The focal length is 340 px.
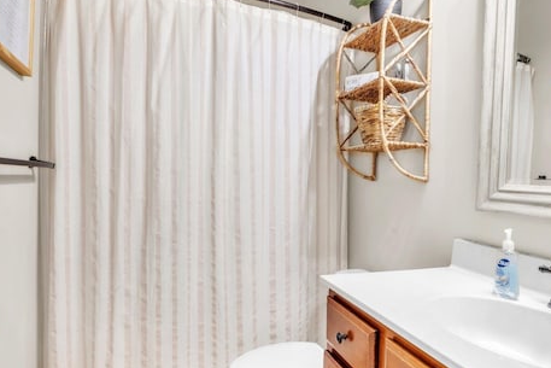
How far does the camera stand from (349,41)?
1.51 m

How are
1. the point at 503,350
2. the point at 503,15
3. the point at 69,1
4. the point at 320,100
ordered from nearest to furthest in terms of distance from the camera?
1. the point at 503,350
2. the point at 503,15
3. the point at 69,1
4. the point at 320,100

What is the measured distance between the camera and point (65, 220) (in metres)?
1.49

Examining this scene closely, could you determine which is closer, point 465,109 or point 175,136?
point 465,109

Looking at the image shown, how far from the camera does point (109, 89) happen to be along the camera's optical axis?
152cm

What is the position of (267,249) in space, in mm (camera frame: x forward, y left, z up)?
(1762, 37, -328)

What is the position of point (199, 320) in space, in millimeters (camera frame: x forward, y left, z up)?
(1679, 354, -644)

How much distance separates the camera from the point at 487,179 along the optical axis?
1058 millimetres

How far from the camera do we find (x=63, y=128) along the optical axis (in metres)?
1.48

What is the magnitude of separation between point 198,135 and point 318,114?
658mm

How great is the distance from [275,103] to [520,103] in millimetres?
1077

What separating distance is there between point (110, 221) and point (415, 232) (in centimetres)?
131

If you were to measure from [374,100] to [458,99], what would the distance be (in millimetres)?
415

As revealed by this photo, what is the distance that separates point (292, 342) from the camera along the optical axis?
171 centimetres

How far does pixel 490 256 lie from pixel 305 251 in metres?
0.97

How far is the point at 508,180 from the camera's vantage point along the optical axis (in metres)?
1.01

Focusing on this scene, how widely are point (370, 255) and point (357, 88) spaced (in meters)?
0.84

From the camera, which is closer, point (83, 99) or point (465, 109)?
point (465, 109)

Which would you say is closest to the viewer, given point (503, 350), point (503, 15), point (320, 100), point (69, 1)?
point (503, 350)

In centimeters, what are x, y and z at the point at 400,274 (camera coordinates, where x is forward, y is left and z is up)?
(109, -41, -29)

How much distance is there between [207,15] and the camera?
63.8 inches

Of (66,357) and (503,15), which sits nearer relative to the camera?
(503,15)

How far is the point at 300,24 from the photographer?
5.82ft
